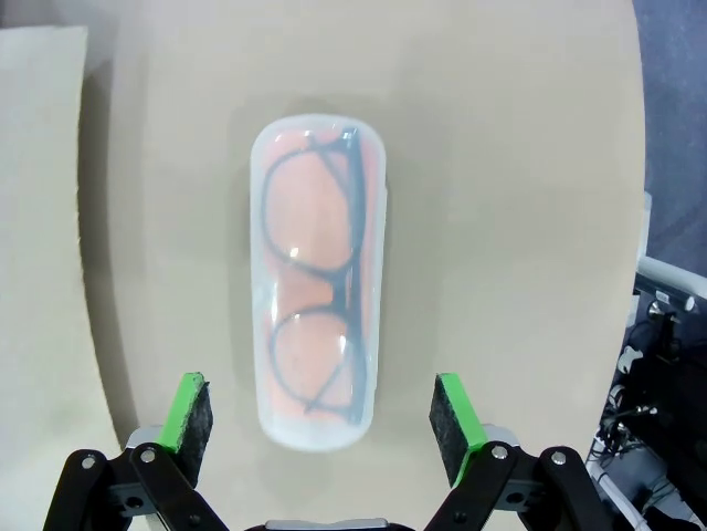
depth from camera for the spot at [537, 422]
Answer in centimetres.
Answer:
Close to 24.5 cm.
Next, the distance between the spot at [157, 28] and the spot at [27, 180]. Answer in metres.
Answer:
Roughly 0.104 m in a straight line.
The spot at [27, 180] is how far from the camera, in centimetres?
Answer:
That's 14.5 cm.
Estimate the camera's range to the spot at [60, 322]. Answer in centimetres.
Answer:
Depth: 16.9 cm.
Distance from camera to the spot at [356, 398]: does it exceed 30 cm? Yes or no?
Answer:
no
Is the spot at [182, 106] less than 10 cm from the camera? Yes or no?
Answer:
no
